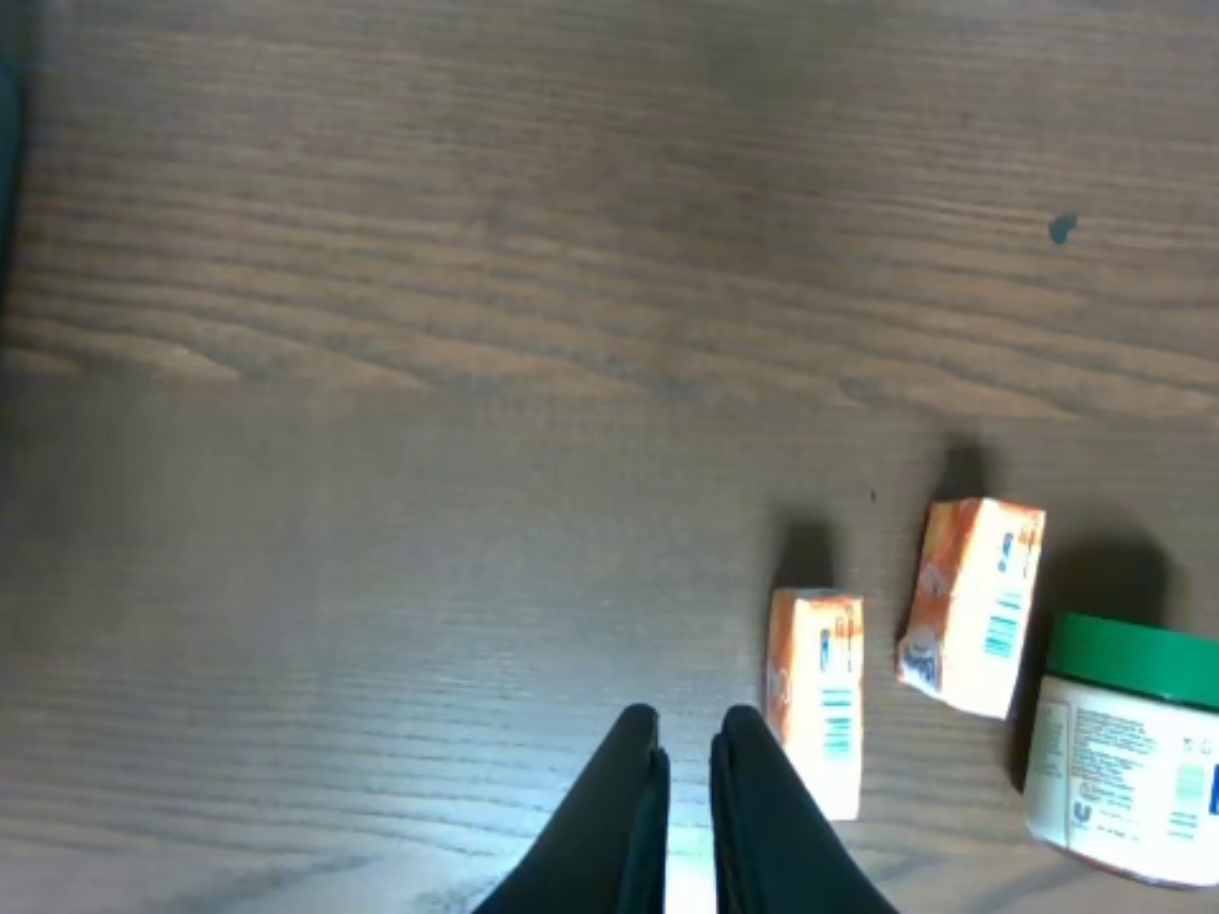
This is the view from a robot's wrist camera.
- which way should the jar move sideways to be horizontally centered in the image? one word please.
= left
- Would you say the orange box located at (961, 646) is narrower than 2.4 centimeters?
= no
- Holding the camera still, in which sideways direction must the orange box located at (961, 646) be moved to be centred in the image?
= left
